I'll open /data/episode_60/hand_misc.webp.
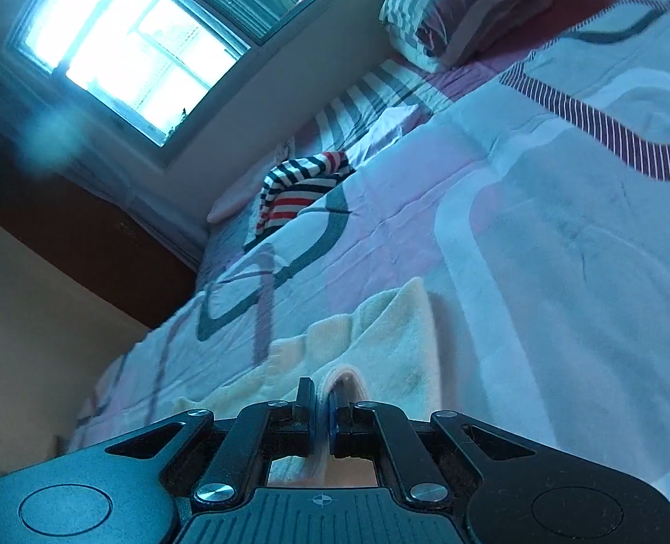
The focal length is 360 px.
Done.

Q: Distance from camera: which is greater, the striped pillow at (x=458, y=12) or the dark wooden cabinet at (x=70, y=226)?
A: dark wooden cabinet
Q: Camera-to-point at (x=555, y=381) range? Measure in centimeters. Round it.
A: 14
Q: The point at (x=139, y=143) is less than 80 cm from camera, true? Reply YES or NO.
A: NO
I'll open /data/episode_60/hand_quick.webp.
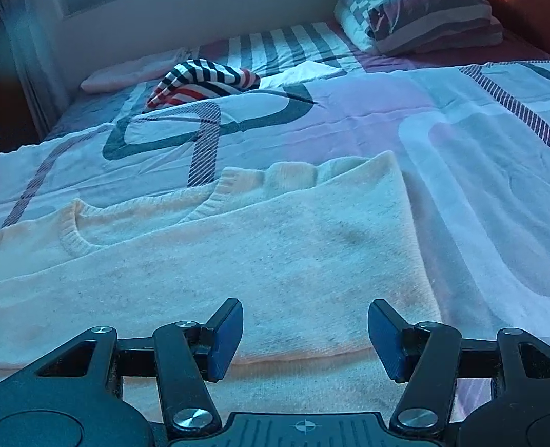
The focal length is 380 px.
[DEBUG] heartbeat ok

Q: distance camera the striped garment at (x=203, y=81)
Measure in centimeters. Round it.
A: 87
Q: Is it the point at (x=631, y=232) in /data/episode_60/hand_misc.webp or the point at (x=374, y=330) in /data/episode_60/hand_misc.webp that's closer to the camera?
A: point at (x=631, y=232) in /data/episode_60/hand_misc.webp
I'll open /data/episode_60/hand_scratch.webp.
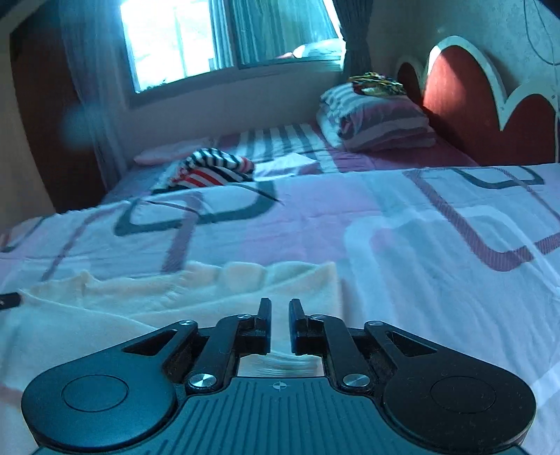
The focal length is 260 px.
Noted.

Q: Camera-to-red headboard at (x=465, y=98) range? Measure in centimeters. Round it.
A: 88
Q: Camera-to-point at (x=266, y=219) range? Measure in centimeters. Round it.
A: 31
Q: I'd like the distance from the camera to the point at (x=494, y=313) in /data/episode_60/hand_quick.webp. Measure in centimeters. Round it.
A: 18
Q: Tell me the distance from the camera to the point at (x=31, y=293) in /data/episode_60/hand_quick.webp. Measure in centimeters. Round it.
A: 26
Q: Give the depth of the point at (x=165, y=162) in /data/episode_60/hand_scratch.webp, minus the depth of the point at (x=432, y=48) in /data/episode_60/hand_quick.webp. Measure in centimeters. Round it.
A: 30
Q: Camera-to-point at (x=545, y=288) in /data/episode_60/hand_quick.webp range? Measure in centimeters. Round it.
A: 18
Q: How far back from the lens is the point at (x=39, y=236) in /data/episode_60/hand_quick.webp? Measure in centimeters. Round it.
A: 31
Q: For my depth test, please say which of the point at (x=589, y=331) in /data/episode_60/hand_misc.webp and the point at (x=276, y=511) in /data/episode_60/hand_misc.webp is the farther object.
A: point at (x=589, y=331) in /data/episode_60/hand_misc.webp
